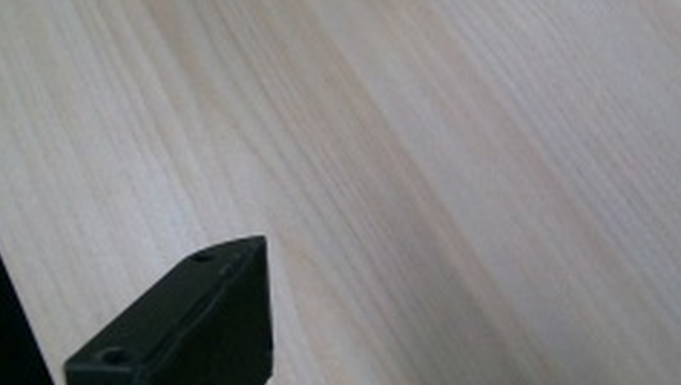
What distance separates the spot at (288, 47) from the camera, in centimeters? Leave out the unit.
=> 18.4
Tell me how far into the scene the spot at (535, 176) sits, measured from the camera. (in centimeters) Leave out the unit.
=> 15.5
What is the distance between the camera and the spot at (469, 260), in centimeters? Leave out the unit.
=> 15.3
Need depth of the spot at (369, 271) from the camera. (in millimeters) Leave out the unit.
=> 159
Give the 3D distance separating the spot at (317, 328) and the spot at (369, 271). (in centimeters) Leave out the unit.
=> 1.9
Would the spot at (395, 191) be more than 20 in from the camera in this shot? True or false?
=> false
